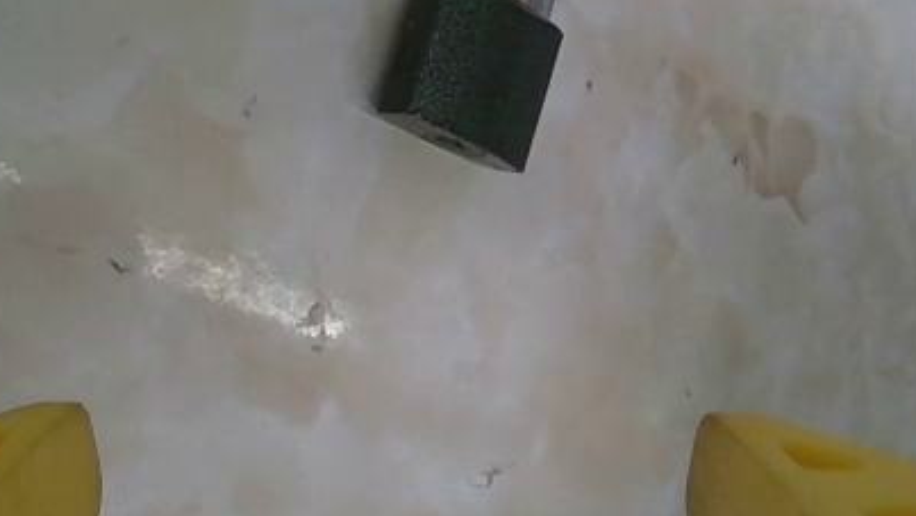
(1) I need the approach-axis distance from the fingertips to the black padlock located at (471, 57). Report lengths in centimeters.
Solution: 7.5 cm
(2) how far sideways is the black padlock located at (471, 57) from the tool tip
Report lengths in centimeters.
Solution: right 1.3 cm
